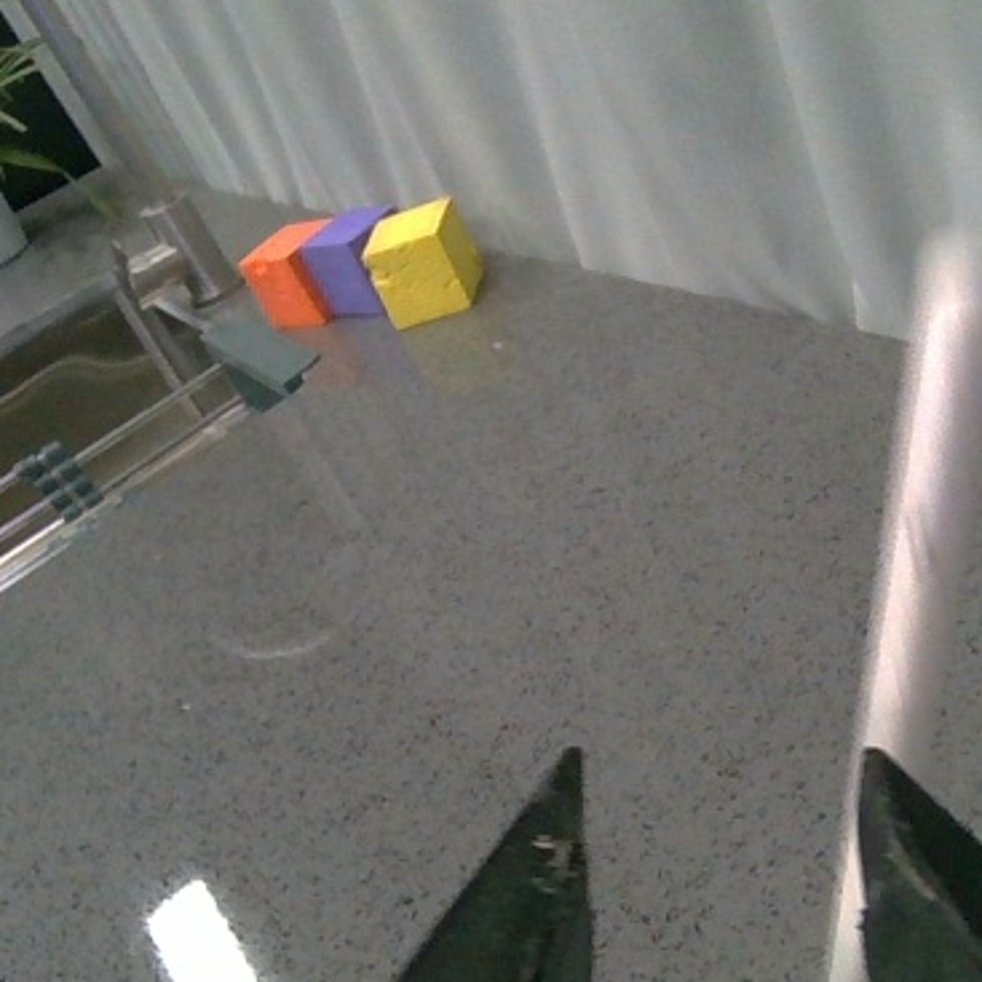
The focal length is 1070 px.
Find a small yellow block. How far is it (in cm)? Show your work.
Location: (426, 263)
Endpoints: (401, 211), (445, 314)
Size in the image = sqrt((445 - 401)^2 + (314 - 211)^2) = 112 px
Real size ≈ 7.9 cm
Distance = focal length * real size / size in the image = 1070 * 7.9 / 112 = 75.5 cm
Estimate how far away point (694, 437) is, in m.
0.518
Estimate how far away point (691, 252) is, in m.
0.607
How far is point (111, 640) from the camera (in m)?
0.557
